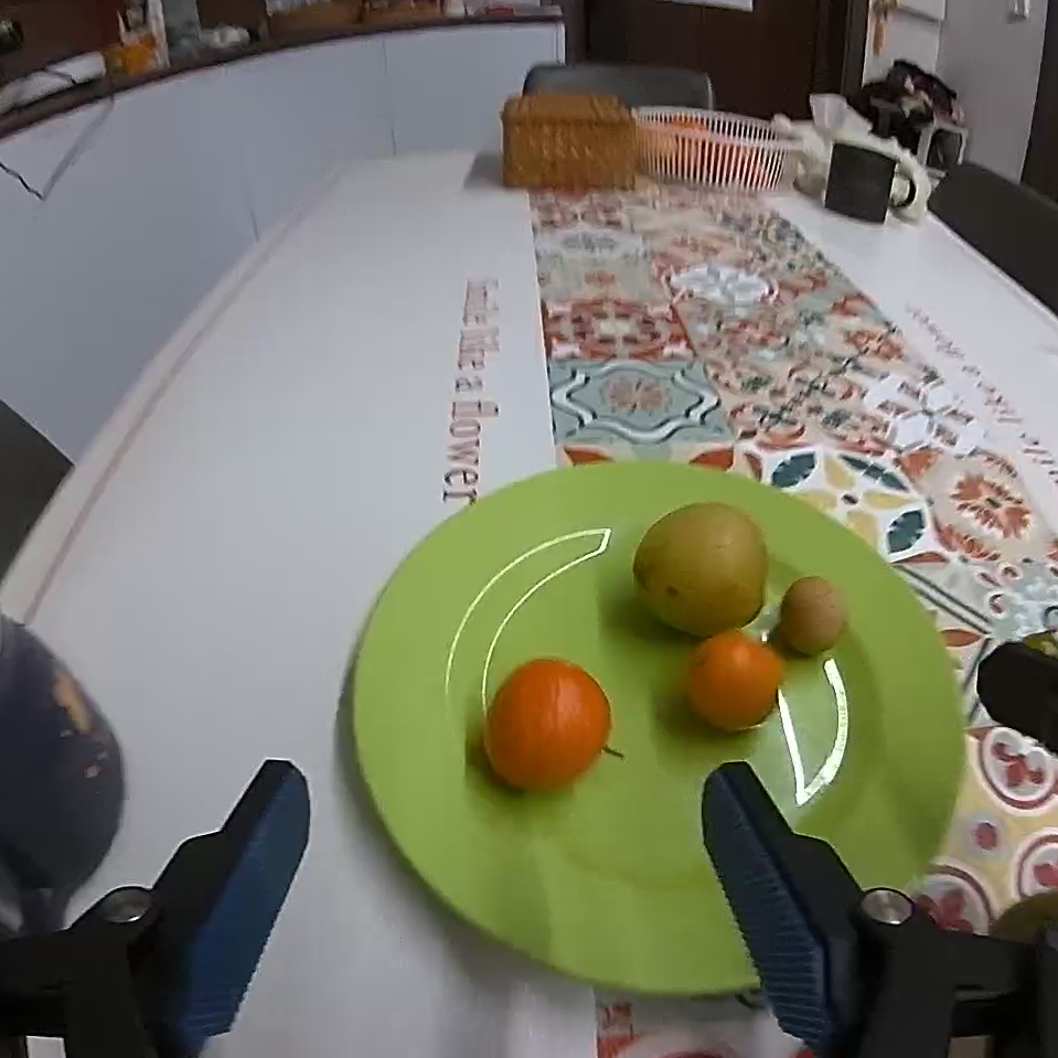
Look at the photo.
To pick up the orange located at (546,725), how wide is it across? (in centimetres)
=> 4.1 centimetres.
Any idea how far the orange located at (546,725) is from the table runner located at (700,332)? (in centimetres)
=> 34.7 centimetres.
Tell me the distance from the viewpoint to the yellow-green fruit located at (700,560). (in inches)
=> 8.8 inches.
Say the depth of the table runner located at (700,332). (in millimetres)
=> 431 millimetres.
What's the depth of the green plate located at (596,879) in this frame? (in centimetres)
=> 18.6 centimetres.
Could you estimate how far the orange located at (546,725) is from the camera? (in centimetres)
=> 19.2 centimetres.
